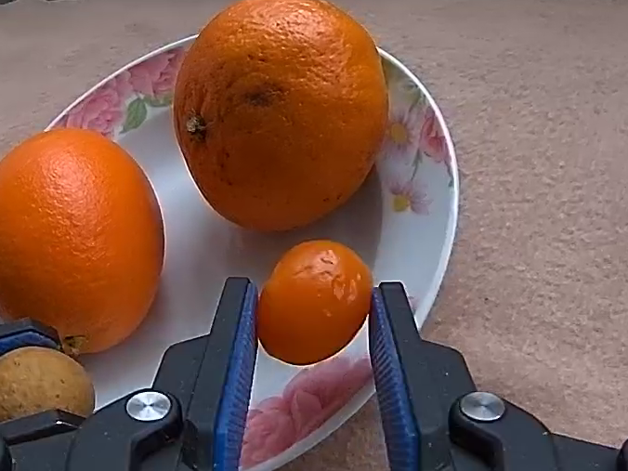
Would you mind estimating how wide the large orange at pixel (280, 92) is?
about 2.5 in
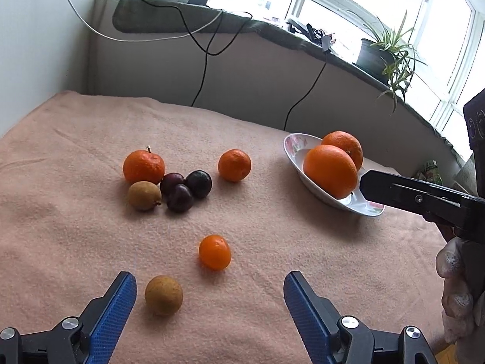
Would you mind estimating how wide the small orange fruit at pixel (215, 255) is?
about 0.9 in
